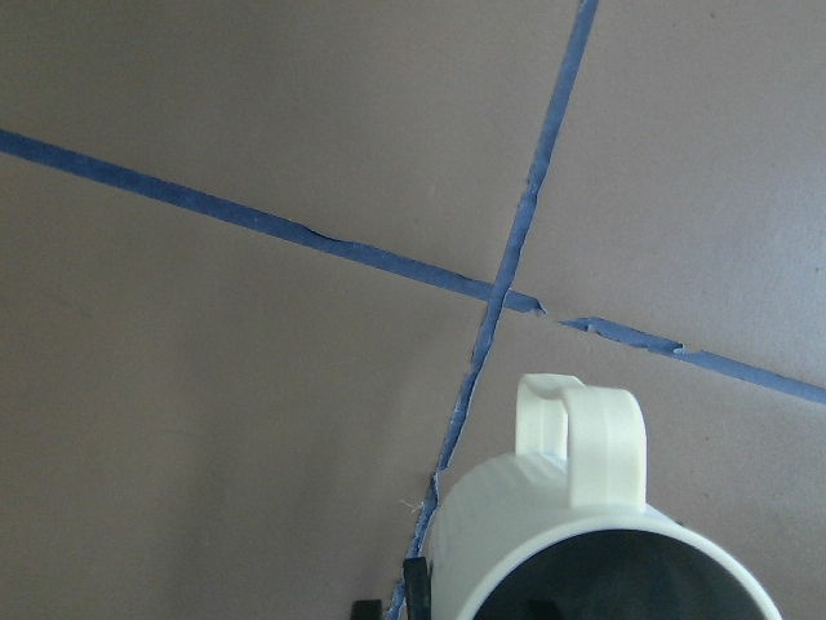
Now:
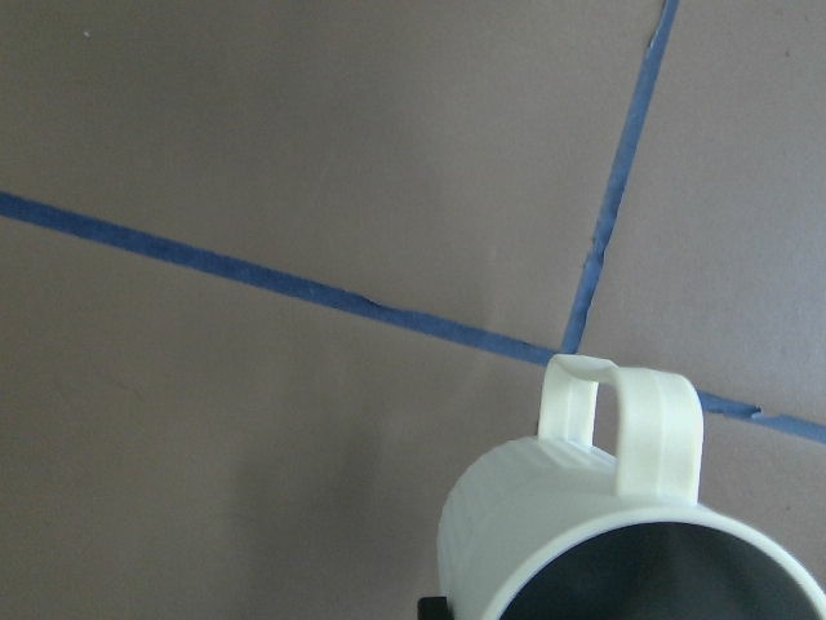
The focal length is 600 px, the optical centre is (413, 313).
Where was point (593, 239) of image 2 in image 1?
[527, 180]
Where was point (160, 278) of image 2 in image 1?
[106, 202]
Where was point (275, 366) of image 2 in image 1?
[220, 291]
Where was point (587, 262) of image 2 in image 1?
[522, 202]
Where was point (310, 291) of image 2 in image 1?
[254, 219]
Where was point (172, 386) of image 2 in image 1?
[118, 308]
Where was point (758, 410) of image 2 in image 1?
[680, 345]
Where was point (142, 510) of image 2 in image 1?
[89, 428]
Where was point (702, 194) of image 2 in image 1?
[631, 140]
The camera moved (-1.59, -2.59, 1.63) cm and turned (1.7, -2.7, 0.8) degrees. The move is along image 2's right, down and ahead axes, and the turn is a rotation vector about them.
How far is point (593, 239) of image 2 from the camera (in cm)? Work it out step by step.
In image 1: (527, 180)
Lens distortion: small
Corrected for the turn = (527, 180) rotated by (-1.7, 2.7, -0.8) degrees = (554, 196)
Parallax in y = 196 - 239 = -43 px
Pixels from centre = 196 - 313 = -117 px
Depth = (focal length * move down - pixels from centre * move ahead) / parallax = (600 * (-2.59) - (-117) * 1.63) / (-43) = (-1554 - (-190.71)) / (-43) = -1363.29 / (-43) = 31.7 cm
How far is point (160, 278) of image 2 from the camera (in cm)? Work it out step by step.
In image 1: (106, 202)
Lens distortion: small
Corrected for the turn = (106, 202) rotated by (-1.7, 2.7, -0.8) degrees = (141, 227)
Parallax in y = 227 - 278 = -51 px
Pixels from centre = 227 - 313 = -86 px
Depth = (focal length * move down - pixels from centre * move ahead) / parallax = (600 * (-2.59) - (-86) * 1.63) / (-51) = (-1554 - (-140.18)) / (-51) = -1413.82 / (-51) = 27.7 cm
